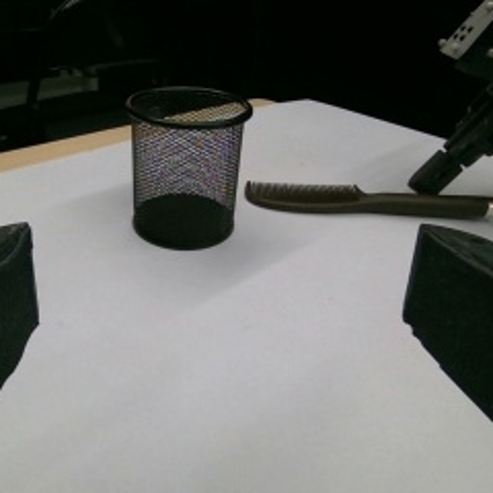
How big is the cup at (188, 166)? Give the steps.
True size ≈ 12.8 cm
Endpoints: (188, 87), (188, 249)
Apparent size = 249 − 87 = 162 px
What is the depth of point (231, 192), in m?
0.33
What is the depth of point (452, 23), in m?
1.07
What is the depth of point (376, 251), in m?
0.35
